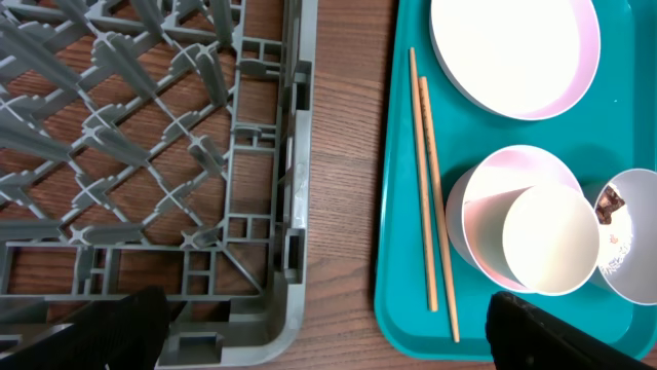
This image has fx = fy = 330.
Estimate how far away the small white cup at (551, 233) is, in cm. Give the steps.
Actual size ≈ 7.5 cm
Edges: (551, 184), (551, 295)
Apparent size = 295 - 184 = 111 px
Distance from the camera = focal length × actual size / apparent size = 330 × 7.5 / 111 = 22.3 cm
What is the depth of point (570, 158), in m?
0.345
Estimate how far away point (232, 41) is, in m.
0.267
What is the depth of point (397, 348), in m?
0.272
